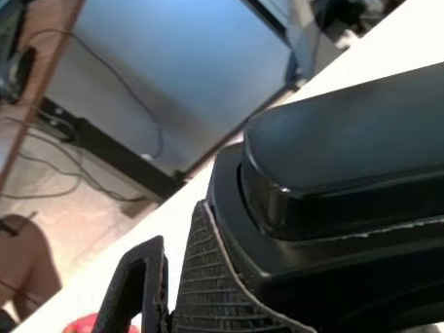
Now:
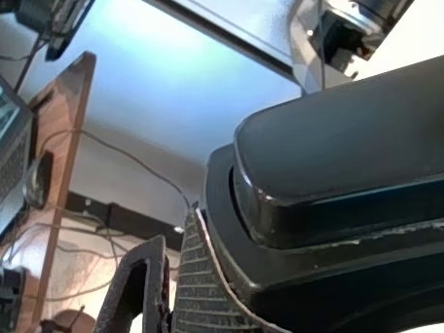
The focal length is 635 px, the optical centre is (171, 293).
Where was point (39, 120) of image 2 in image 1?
[28, 13]
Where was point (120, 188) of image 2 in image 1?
[91, 104]
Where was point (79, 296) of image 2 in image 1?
[32, 199]
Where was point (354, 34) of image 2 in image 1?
[355, 9]
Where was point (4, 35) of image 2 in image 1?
out of view
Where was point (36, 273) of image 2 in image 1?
out of view
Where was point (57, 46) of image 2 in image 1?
out of view
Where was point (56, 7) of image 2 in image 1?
out of view
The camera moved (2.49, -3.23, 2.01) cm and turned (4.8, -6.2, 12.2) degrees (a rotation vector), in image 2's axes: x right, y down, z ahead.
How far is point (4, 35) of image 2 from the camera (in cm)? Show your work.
In image 1: out of view, so can't triangulate
Estimated depth ≈ 126.0 cm
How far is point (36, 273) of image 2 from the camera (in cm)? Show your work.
In image 1: out of view, so can't triangulate
Estimated depth ≈ 109.5 cm
